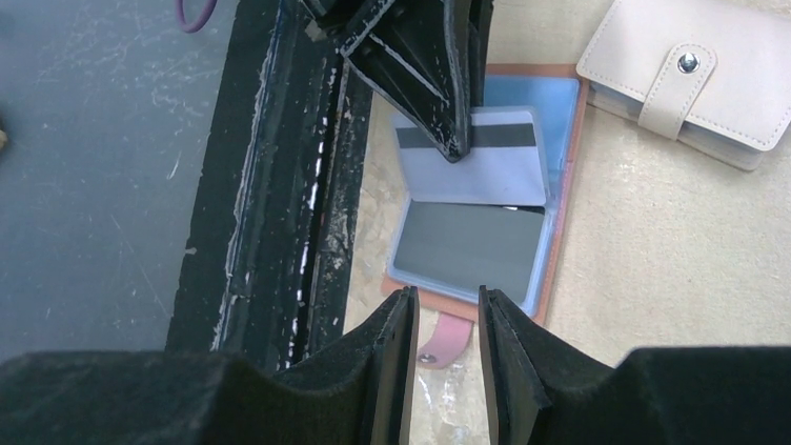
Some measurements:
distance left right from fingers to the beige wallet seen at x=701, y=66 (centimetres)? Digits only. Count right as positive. +12.6
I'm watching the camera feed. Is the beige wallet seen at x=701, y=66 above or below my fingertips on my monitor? above
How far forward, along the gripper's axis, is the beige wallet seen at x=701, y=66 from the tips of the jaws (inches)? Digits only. 4.9
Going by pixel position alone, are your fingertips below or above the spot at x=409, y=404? above
